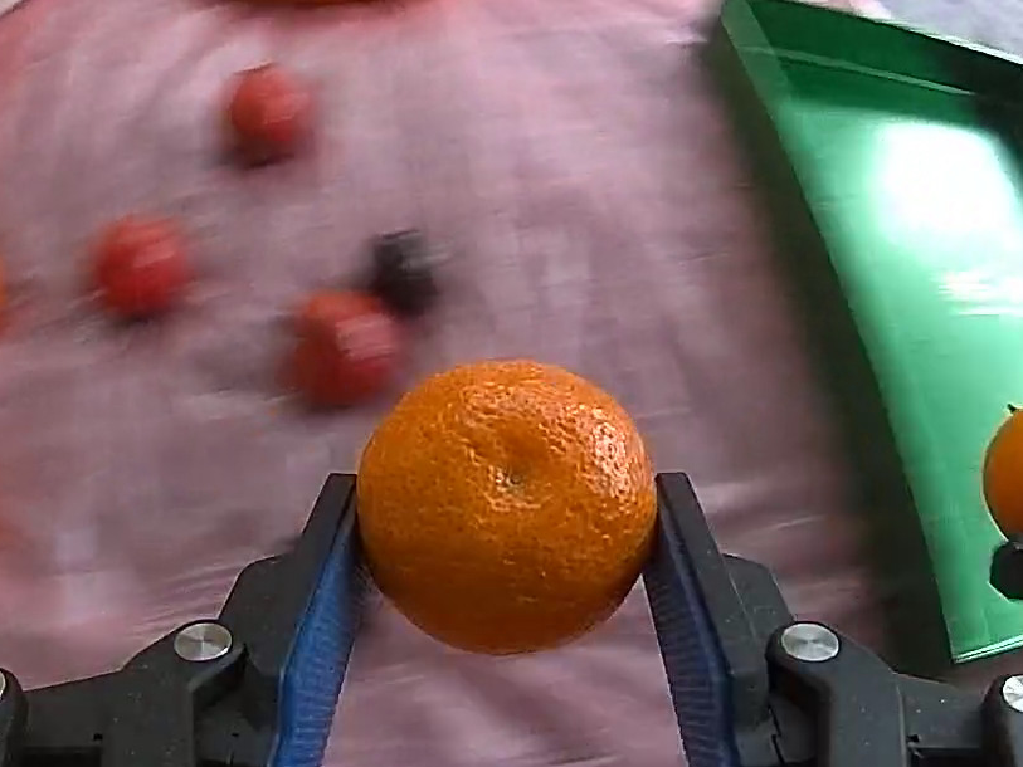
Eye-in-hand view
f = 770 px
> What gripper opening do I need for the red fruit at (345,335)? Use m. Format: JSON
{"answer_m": 0.031}
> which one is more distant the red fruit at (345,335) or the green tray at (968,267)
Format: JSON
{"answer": "green tray"}
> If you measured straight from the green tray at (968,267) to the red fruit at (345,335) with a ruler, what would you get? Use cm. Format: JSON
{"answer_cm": 26.2}
